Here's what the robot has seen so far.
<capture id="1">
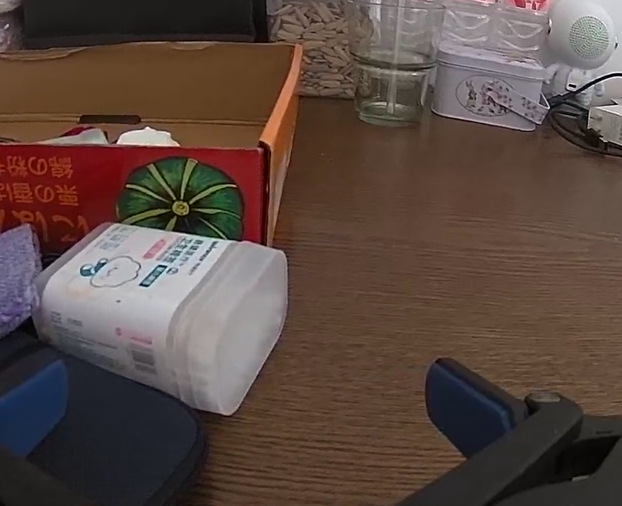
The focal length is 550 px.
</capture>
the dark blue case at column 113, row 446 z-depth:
5.8 in.
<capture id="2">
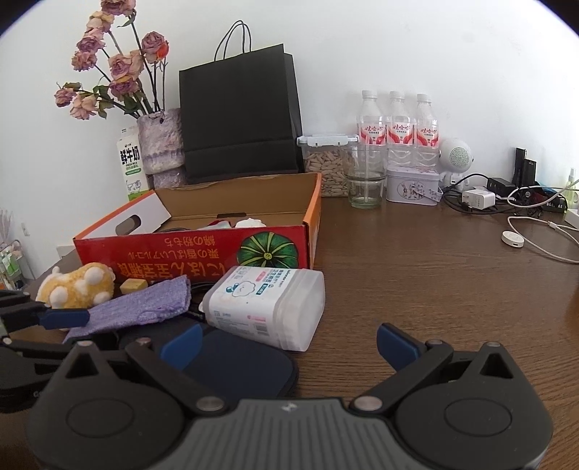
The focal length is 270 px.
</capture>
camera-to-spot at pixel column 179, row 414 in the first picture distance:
6.4 in.
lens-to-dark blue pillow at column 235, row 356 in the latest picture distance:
6.4 in.
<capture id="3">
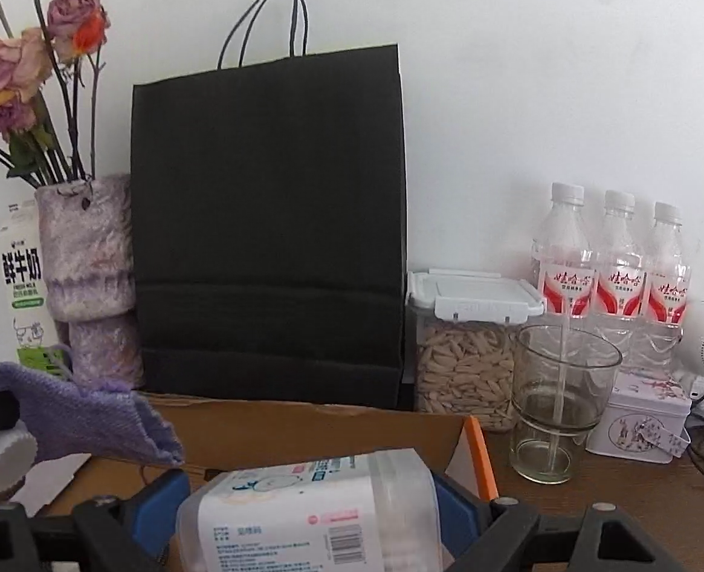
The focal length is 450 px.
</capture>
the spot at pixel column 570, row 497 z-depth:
11.4 in.
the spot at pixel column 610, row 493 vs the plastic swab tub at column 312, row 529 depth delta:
7.7 in.
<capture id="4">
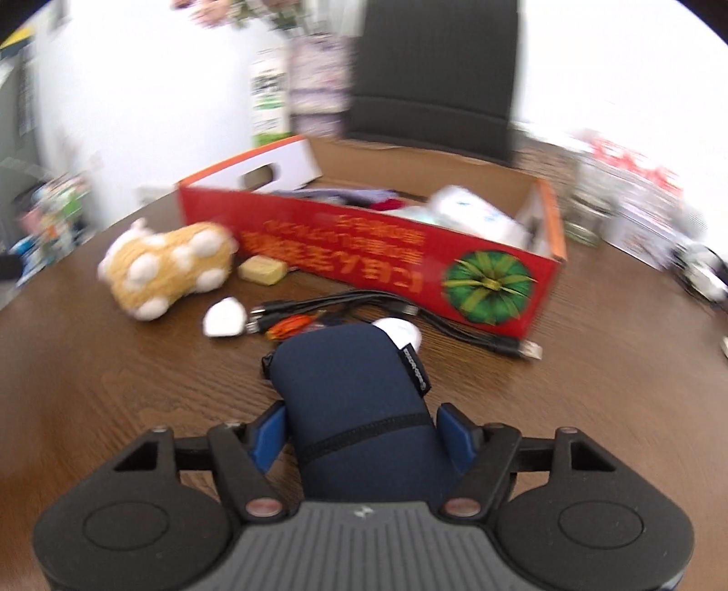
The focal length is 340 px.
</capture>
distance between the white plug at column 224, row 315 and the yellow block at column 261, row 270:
2.4 in.
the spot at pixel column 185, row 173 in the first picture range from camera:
9.0 in.
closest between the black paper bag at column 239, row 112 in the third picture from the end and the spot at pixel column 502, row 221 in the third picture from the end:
The spot at pixel column 502, row 221 in the third picture from the end.
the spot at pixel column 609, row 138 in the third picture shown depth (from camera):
16.0 in.
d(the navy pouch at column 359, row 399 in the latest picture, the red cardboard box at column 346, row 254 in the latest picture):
5.6 in.
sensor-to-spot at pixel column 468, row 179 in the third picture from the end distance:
20.0 in.
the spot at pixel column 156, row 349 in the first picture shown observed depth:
6.9 in.
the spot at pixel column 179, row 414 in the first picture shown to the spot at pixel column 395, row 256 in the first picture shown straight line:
6.4 in.
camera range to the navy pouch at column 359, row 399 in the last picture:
4.9 in.
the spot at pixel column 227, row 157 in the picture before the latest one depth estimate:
14.4 in.
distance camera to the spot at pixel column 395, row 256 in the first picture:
11.6 in.
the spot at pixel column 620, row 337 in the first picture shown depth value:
9.5 in.
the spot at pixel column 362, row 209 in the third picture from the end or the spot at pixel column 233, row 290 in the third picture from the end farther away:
The spot at pixel column 362, row 209 in the third picture from the end.
